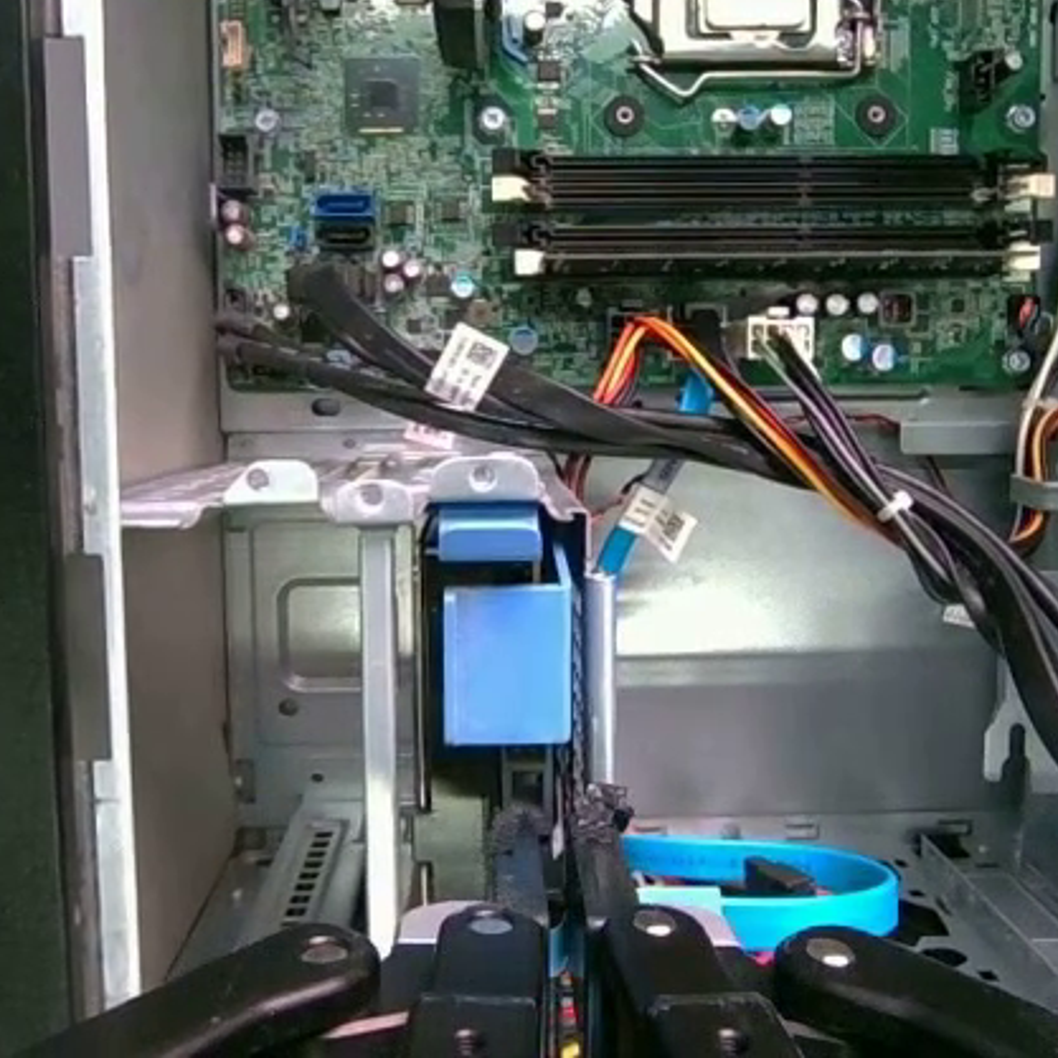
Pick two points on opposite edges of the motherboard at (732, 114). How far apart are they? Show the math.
Actual size ≈ 24.4 cm
Edge pixels: (216, 114), (1038, 114)
Size in pixels = 1038 − 216 = 822 px
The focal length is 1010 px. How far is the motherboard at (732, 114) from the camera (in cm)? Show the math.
Distance = focal length × actual size ÷ size in pixels = 1010 × 24.4 ÷ 822 = 30.0 cm
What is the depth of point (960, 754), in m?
0.33
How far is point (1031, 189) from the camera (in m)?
0.28
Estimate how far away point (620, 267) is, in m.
0.29
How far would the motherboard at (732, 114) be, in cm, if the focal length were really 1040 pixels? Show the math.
Distance = focal length × actual size ÷ size in pixels = 1040 × 24.4 ÷ 822 = 30.9 cm
